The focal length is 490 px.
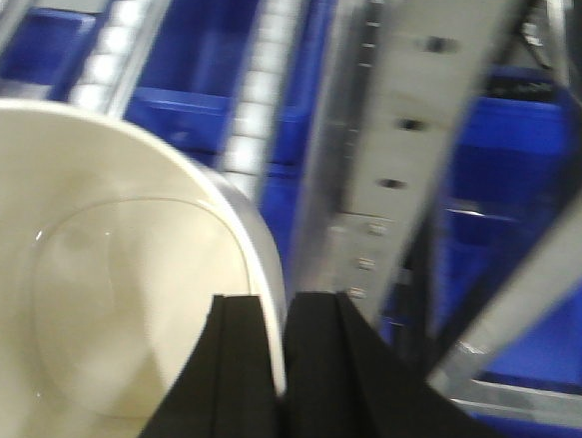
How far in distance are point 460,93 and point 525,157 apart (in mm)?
733

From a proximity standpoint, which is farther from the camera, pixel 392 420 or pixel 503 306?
pixel 503 306

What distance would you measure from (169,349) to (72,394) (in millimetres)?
35

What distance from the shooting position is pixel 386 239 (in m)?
0.35

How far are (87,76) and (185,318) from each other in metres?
0.35

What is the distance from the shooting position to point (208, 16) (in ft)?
3.15

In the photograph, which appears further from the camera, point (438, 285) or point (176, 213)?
point (438, 285)

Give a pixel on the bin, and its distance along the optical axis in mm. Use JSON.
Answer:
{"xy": [91, 301], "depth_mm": 176}

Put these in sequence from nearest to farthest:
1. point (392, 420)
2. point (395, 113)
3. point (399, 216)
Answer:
point (392, 420), point (395, 113), point (399, 216)

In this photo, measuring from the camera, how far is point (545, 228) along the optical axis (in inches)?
11.35

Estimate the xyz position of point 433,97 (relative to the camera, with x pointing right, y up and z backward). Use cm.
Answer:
(7.0, 5.9, -24.2)

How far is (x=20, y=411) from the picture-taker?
157 millimetres

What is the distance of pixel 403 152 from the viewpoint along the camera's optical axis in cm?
27.5

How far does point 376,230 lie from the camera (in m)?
0.34

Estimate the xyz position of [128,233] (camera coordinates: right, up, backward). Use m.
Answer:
(-0.057, -0.005, -0.174)

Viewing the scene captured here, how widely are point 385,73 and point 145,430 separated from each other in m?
0.20

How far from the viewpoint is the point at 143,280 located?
0.584 feet

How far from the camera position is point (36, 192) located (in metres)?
0.16
